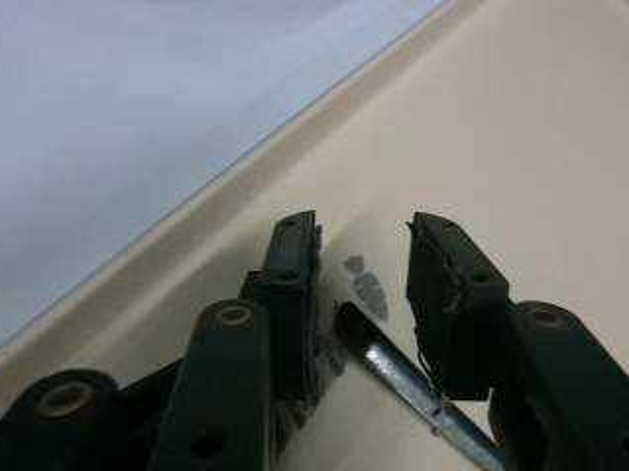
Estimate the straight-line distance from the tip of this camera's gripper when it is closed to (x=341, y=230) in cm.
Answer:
1.8

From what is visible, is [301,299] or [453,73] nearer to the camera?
[301,299]

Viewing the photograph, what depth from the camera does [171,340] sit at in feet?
0.336

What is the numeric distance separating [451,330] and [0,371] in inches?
3.40

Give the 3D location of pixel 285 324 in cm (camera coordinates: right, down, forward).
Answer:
(-0.5, 1.6, 7.5)

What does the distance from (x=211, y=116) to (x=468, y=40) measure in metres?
0.120

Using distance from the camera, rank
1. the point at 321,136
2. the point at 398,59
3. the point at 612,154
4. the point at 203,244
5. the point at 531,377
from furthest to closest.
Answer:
the point at 612,154, the point at 398,59, the point at 321,136, the point at 203,244, the point at 531,377

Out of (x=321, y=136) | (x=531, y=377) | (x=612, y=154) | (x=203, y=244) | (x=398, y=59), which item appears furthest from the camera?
(x=612, y=154)

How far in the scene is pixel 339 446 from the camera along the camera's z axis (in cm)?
10.3

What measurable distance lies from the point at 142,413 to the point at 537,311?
0.066 m

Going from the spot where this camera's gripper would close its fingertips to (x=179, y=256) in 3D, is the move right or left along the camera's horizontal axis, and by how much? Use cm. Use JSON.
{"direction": "left", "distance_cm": 4.6}

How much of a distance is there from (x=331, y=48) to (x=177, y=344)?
0.397ft

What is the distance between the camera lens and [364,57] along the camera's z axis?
0.540ft

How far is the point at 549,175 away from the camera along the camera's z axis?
0.536 ft

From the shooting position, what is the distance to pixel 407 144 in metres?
0.149

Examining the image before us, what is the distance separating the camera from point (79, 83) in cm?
12.7

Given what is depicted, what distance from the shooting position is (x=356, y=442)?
10.5cm

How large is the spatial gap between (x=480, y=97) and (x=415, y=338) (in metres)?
0.107

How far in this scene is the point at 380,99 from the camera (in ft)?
0.503

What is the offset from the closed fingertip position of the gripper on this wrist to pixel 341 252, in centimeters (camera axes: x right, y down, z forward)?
(-0.4, -0.3, 1.2)

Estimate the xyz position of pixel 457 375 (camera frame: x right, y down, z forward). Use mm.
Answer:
(26, 26, 77)

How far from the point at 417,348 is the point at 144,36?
0.130 meters

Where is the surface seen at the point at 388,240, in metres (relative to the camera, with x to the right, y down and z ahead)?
(0.023, 0.002, 0.131)

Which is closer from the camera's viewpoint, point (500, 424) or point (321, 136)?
point (500, 424)

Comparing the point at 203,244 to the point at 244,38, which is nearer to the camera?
the point at 203,244

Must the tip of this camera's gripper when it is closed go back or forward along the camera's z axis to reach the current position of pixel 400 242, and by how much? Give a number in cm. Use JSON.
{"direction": "forward", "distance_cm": 1.9}

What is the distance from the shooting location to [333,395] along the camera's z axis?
10.8 centimetres
